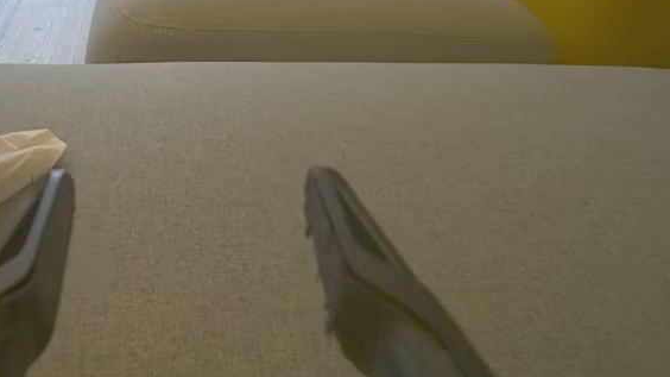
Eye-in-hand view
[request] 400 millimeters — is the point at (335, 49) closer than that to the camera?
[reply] no
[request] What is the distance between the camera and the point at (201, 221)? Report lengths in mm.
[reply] 285 millimeters
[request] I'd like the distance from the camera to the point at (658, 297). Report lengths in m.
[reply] 0.308 meters
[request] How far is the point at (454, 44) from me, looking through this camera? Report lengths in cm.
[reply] 71.9 centimeters
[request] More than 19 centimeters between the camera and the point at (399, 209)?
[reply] yes
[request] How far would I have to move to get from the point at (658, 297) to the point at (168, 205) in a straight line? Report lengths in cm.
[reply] 23.2 centimeters
